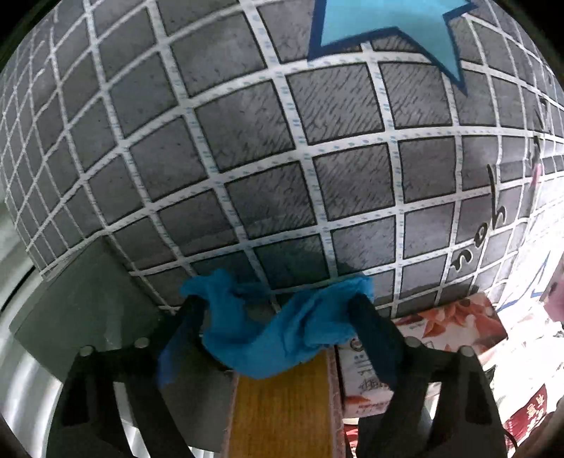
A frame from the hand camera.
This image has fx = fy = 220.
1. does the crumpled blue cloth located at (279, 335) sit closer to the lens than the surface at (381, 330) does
No.
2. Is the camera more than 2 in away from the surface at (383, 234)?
Yes.
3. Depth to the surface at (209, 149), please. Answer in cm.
9.0 cm.
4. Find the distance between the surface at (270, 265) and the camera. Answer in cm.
12.3 cm.
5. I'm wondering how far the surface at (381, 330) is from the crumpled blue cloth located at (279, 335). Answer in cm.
4.8 cm.
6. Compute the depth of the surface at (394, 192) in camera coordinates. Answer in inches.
3.8 in.
